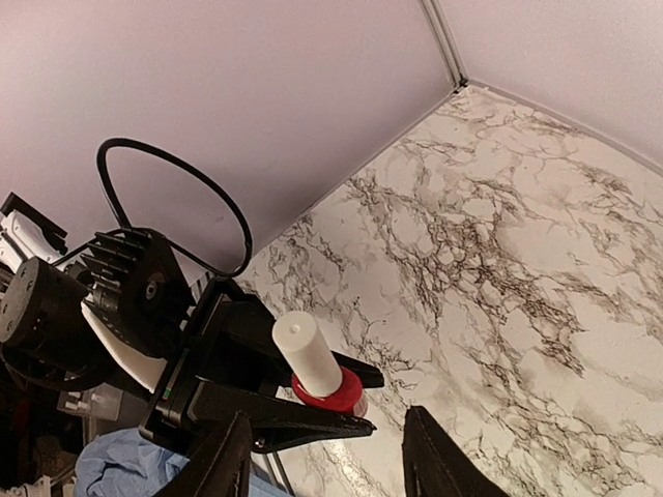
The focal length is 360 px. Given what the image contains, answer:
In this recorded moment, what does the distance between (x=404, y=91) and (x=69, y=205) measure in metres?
0.728

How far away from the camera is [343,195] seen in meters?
0.697

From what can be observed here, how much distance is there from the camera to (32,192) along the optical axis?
0.512m

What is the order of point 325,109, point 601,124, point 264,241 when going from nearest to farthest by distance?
point 601,124, point 325,109, point 264,241

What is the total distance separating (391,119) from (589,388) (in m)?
0.644

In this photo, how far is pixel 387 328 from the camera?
0.488 meters

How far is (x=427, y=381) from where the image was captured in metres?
0.414

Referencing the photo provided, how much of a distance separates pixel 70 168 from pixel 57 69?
182mm

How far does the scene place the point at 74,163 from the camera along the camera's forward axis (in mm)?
527

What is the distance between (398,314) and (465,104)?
1.540 feet

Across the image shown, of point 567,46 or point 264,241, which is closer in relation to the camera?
point 567,46

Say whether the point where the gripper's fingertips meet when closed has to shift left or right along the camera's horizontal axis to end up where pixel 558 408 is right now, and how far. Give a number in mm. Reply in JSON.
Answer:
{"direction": "right", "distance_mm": 261}

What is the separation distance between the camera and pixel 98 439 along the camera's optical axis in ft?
1.958

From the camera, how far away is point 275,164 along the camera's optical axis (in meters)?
0.697

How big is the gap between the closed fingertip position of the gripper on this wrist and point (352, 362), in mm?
67

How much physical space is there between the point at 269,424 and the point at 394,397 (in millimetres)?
322

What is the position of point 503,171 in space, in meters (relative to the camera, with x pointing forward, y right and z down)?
(0.526, 0.296, -0.122)

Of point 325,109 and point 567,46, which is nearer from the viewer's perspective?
point 567,46

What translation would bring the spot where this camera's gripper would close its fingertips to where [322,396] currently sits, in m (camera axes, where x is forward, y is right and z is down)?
(0.045, -0.001, 0.010)

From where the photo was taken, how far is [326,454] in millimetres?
422

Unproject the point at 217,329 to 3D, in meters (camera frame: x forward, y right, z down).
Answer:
(0.178, -0.055, 0.044)

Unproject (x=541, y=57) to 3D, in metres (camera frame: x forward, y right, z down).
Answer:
(0.485, 0.382, -0.330)

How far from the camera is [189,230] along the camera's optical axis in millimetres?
703

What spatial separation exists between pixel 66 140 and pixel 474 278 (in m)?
0.699

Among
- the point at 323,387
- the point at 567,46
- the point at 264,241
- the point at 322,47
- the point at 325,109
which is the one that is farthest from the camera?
the point at 264,241

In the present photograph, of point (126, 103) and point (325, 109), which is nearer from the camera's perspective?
point (126, 103)

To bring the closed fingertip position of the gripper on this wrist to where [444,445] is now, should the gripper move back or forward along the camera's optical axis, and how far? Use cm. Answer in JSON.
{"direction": "back", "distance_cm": 2.4}
